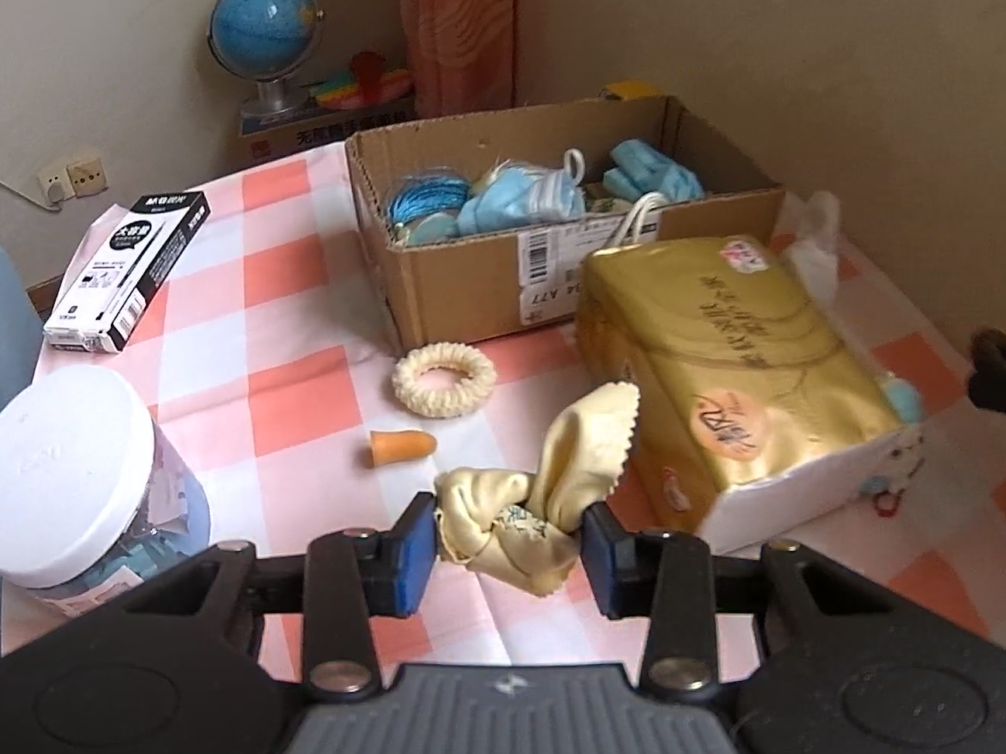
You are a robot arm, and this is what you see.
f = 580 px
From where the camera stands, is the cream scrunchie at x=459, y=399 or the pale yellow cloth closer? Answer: The pale yellow cloth
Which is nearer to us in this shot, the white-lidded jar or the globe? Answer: The white-lidded jar
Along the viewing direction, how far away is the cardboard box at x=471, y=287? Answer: Roughly 268 millimetres
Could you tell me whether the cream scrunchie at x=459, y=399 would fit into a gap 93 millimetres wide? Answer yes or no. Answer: Yes
